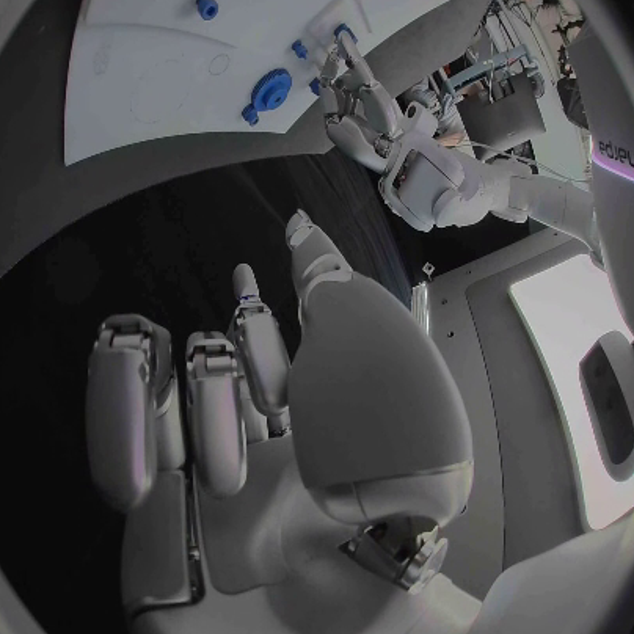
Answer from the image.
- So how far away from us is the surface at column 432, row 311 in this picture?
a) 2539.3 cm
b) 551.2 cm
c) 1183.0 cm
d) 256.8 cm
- d
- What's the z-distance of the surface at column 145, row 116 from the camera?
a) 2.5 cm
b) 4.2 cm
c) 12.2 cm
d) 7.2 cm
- c
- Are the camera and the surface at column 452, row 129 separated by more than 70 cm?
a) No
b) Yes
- b
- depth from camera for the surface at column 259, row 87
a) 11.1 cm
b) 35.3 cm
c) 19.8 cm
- c
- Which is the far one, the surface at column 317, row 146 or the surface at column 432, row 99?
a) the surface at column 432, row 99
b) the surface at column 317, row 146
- a
